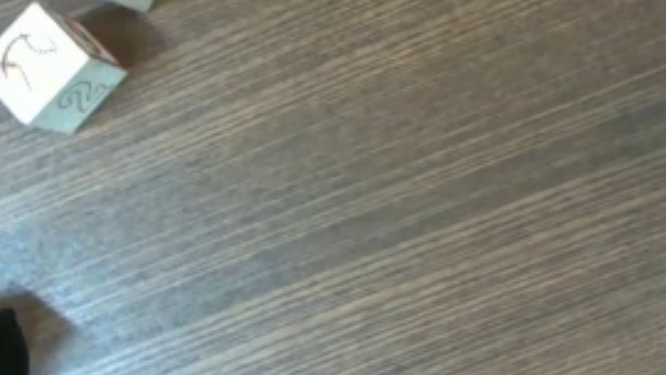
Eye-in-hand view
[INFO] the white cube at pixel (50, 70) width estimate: 4 cm.
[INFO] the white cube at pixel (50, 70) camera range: 26 cm.
